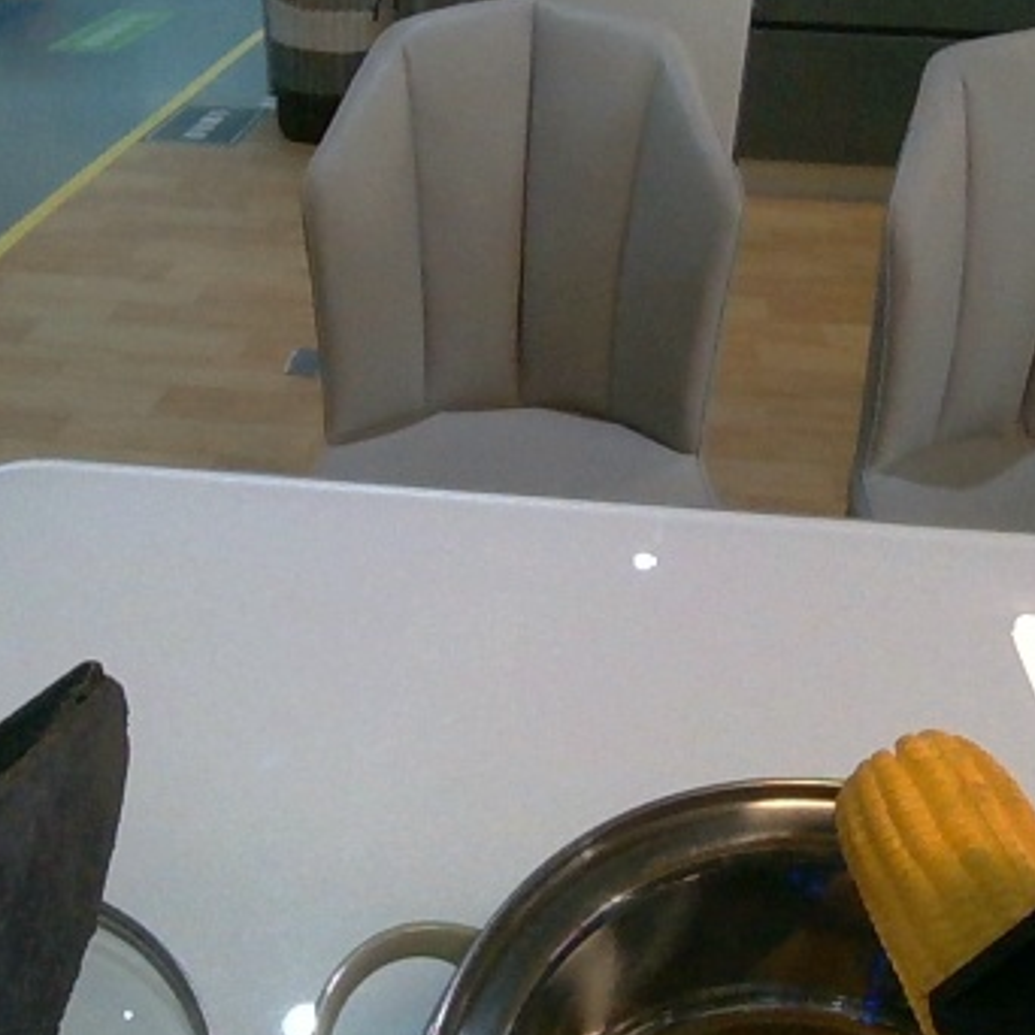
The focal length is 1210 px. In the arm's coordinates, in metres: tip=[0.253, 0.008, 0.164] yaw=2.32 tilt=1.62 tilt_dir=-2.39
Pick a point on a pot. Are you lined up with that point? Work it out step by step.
Pot: pixel (691, 991)
Spot straight below the gripper: below the picture
Gap right in the picture: about 0.059 m
Gap up in the picture: about 0.187 m
Picture right, in the arm's axes = (cos(yaw), sin(yaw)) = (cos(2.32), sin(2.32)) = (-0.681, 0.732)
Picture up, in the arm's axes = (-sin(yaw), cos(yaw)) = (-0.732, -0.681)
Move = gap right * picture right + gap up * picture up = 0.059 * (-0.681, 0.732) + 0.187 * (-0.732, -0.681) = (-0.177, -0.084) m
Goal = tip + move = (0.253, 0.008) + (-0.177, -0.084) = (0.076, -0.076) m
Length of the move = sqrt((-0.177)^2 + (-0.084)^2) = 0.196 m
Lined up (within 0.02 m)? 0.196 >= 0.02, so no
